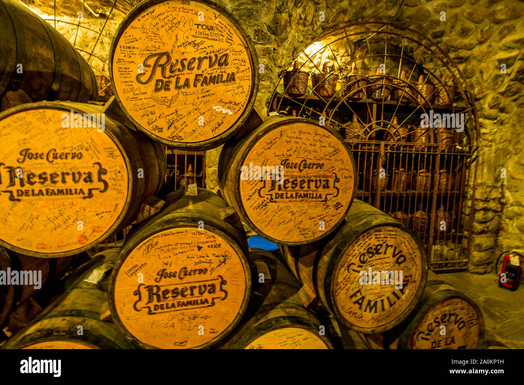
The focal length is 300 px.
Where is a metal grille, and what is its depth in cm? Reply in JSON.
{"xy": [402, 142], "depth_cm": 276.7}
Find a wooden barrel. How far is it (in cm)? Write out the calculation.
Location: (183, 275)
Opposite edges: (148, 347), (218, 196)
Size in the image = sqrt((218 - 148)^2 + (347 - 196)^2) = 166 px
True size: about 66.5 cm
Depth = focal length * true size / size in the image = 300 * 66.5 / 166 = 120.2 cm
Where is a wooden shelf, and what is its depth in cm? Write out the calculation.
Location: (354, 101)
Opposite edges: (275, 98), (465, 109)
Size in the image = sqrt((465 - 275)^2 + (109 - 98)^2) = 190 px
True size: about 187.2 cm
Depth = focal length * true size / size in the image = 300 * 187.2 / 190 = 295.6 cm
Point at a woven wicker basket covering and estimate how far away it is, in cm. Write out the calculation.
Location: (296, 81)
Opposite edges: (295, 96), (296, 61)
Size in the image = sqrt((296 - 295)^2 + (96 - 61)^2) = 35 px
True size: about 32.7 cm
Depth = focal length * true size / size in the image = 300 * 32.7 / 35 = 280.3 cm
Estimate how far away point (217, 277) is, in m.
1.197
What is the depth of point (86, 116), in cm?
111.3
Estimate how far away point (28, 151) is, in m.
1.100
